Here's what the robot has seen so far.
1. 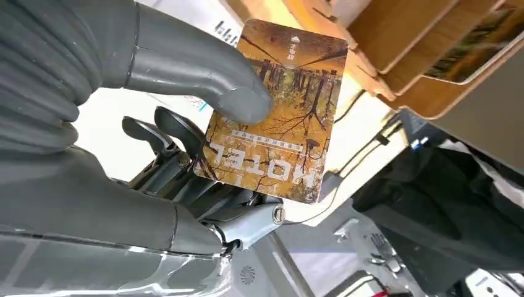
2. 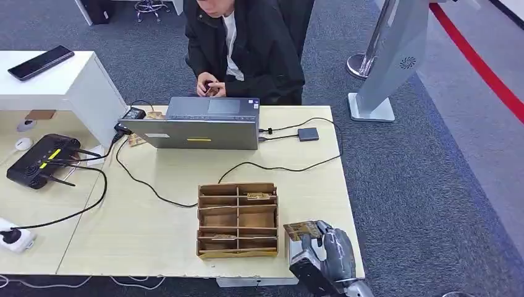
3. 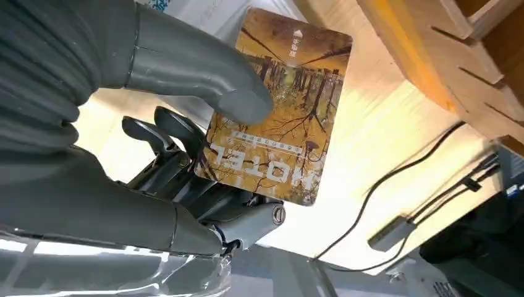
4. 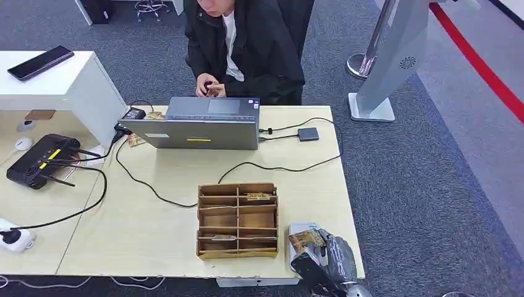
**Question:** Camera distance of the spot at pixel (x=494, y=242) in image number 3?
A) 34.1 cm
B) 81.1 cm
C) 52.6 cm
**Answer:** C

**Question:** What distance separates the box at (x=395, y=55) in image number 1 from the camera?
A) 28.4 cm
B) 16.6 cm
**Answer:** B

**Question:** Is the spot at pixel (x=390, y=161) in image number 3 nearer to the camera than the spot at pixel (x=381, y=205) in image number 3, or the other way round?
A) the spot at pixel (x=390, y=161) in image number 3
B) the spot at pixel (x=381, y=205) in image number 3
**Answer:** A

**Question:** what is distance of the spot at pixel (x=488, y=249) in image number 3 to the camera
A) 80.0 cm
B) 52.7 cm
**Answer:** B

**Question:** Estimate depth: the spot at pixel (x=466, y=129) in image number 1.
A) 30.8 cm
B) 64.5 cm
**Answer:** A

